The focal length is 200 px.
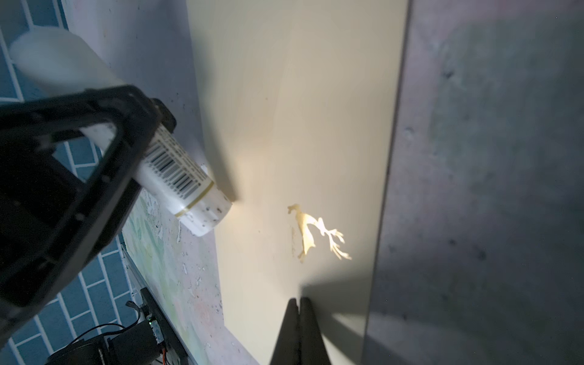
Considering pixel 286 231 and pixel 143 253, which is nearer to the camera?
pixel 286 231

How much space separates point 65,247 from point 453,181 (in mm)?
125

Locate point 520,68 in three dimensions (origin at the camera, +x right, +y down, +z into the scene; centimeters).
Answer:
(4.4, -2.3, 4.0)

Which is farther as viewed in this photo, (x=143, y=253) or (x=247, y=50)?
(x=143, y=253)

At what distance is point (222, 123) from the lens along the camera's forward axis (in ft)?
0.360

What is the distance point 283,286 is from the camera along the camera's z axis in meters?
0.107

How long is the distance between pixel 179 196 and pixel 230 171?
30 millimetres

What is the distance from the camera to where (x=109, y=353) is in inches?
12.12

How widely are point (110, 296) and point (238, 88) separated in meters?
0.809

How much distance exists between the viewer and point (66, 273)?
75 millimetres

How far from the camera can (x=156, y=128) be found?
84 mm

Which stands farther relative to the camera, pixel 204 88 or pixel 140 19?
pixel 140 19

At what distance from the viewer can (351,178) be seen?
0.069 meters

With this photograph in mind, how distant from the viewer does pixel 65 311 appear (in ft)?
1.780

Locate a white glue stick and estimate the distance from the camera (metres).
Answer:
(176, 176), 0.092 metres

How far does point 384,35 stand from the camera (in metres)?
0.054

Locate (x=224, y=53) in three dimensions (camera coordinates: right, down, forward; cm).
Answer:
(-3.4, -6.0, 9.5)
